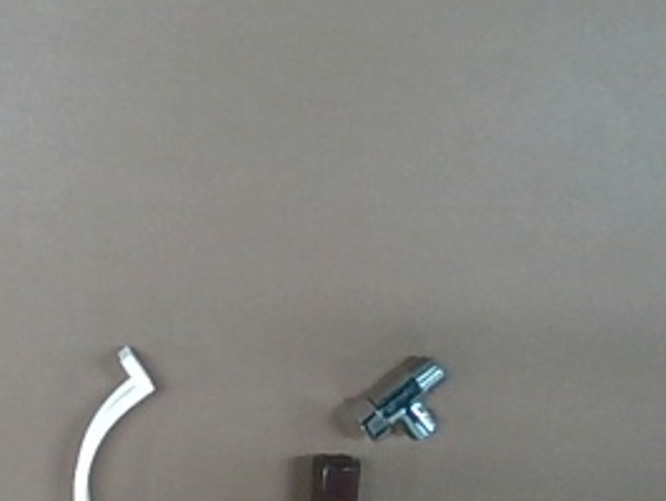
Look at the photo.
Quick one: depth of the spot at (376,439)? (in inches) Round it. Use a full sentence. Along the camera's viewing axis, the spot at (376,439) is 24 inches out.
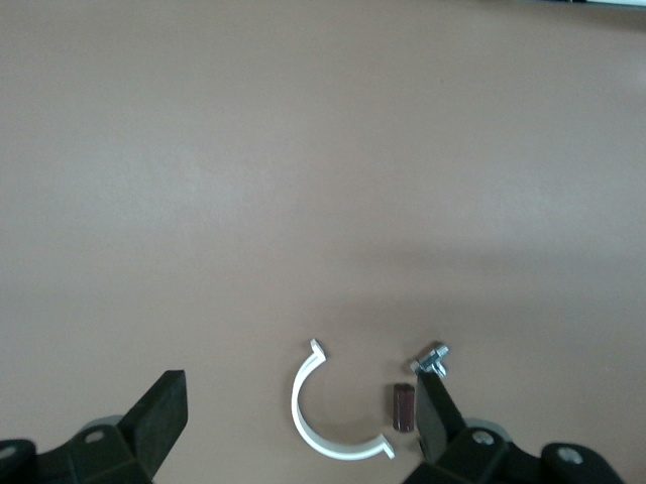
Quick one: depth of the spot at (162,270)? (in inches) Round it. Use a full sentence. Along the camera's viewing axis, the spot at (162,270) is 21 inches out.
